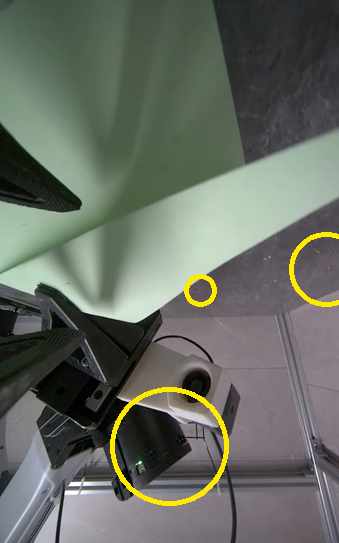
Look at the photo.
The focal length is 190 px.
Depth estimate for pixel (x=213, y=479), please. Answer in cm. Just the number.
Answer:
54.5
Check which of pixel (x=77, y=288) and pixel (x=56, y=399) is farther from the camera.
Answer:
pixel (x=56, y=399)
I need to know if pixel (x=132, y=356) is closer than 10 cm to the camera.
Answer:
no
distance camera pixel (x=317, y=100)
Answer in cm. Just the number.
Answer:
10.5
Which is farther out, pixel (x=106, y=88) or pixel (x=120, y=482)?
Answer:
pixel (x=120, y=482)
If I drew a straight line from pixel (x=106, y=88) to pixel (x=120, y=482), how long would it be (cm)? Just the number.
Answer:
30.0
